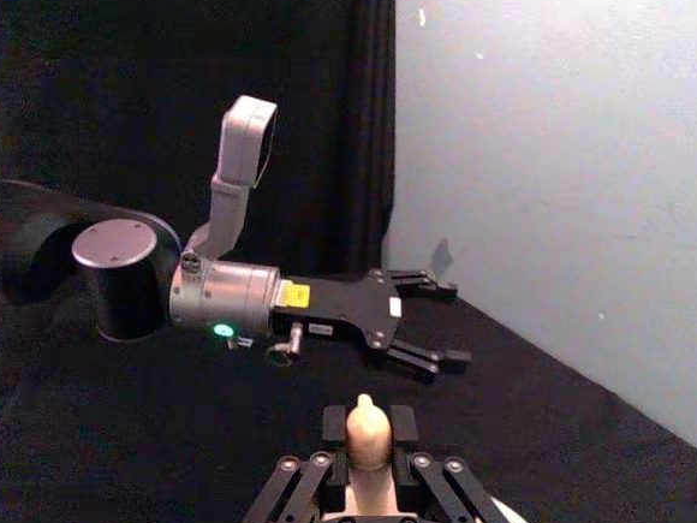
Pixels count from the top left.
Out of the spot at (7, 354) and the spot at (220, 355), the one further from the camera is the spot at (7, 354).
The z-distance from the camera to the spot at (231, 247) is 33 centimetres.
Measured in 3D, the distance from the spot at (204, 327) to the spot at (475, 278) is 50 centimetres.
